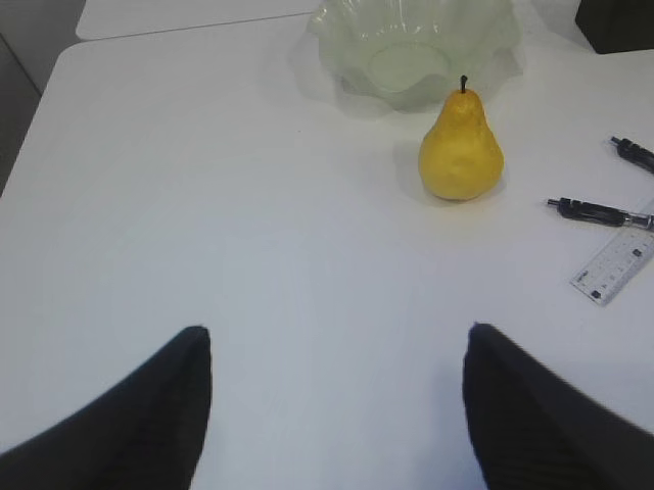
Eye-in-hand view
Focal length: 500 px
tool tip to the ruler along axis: 26.4 cm
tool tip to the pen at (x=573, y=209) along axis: 29.8 cm
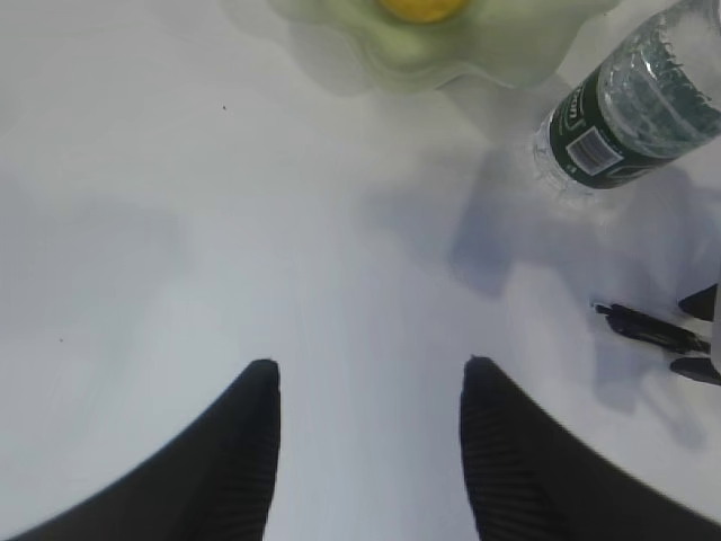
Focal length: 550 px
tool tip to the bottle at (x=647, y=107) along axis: 14.4 cm
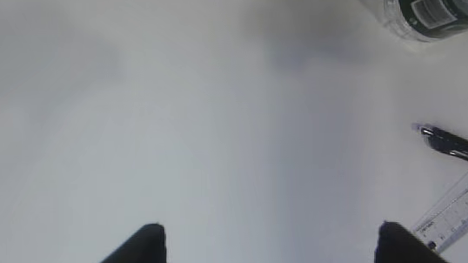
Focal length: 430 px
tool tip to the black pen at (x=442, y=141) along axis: 20.3 cm
